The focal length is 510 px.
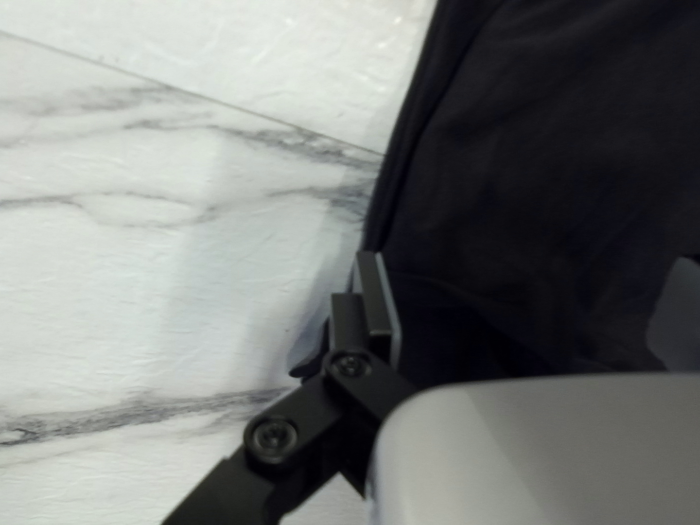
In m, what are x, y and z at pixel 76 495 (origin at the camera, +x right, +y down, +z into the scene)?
(-0.133, 0.114, 0.239)

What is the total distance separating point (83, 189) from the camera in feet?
0.531

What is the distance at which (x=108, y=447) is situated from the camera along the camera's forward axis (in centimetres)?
22.9

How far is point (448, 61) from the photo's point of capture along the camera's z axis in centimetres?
18.1

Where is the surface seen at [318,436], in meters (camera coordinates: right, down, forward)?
(-0.006, 0.033, 0.096)

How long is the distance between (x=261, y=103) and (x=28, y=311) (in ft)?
0.373

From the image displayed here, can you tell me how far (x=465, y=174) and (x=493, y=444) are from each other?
0.488 feet

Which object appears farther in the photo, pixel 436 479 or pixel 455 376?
pixel 455 376

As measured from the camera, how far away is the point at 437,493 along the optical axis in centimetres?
6.7

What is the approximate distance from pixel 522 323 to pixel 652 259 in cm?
6.4

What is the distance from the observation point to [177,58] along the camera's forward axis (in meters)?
0.151

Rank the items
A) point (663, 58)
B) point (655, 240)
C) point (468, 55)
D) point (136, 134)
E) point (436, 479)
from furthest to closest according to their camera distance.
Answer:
point (655, 240) > point (663, 58) > point (468, 55) > point (136, 134) > point (436, 479)

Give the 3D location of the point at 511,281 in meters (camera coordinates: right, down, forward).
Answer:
(0.072, 0.009, 0.238)

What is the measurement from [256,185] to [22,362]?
115mm

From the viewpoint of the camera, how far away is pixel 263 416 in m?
0.098

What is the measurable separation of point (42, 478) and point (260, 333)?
0.125 m

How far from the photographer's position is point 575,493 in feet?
0.218

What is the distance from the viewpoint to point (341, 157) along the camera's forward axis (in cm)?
18.7

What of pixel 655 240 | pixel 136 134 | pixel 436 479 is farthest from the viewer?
pixel 655 240

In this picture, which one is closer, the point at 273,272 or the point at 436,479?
the point at 436,479

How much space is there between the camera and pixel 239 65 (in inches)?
6.22

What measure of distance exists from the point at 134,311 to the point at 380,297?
11.5 centimetres

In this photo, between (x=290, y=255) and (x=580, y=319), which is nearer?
(x=290, y=255)
